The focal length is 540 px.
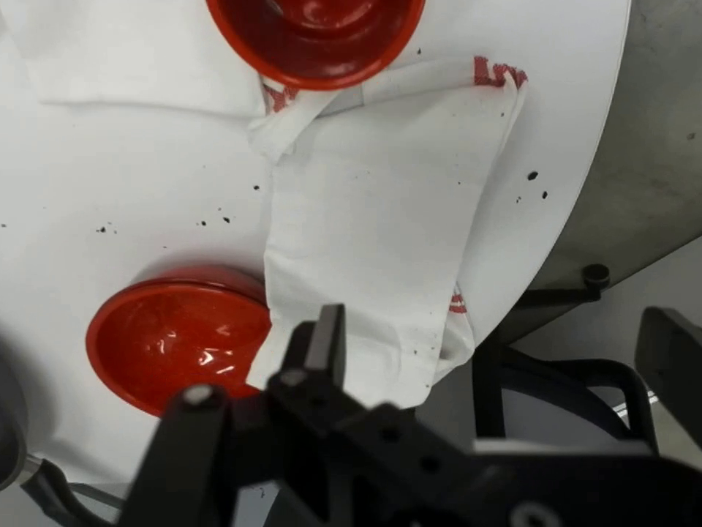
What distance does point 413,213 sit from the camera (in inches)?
14.59

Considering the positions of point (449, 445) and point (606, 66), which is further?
point (606, 66)

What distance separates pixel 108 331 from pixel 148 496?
0.385m

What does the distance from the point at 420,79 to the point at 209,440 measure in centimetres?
28.3

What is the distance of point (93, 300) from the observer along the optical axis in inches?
18.46

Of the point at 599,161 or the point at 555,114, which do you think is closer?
the point at 555,114

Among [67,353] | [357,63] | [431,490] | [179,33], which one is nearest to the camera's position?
[431,490]

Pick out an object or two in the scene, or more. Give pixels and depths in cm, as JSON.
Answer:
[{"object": "red-striped white tea towel", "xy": [374, 205], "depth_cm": 37.6}]

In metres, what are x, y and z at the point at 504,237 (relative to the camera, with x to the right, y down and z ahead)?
(0.115, -0.019, 0.393)

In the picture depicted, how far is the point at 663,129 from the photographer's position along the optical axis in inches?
43.70

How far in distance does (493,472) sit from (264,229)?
33.7cm

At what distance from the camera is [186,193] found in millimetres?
388

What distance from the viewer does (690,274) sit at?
120.3 cm

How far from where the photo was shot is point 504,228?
0.389 m

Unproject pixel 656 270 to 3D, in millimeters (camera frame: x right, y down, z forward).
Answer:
(753, 17, 1275)

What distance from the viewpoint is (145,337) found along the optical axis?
0.469 m

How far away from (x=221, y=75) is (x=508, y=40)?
0.171 m

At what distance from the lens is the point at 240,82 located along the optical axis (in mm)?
317
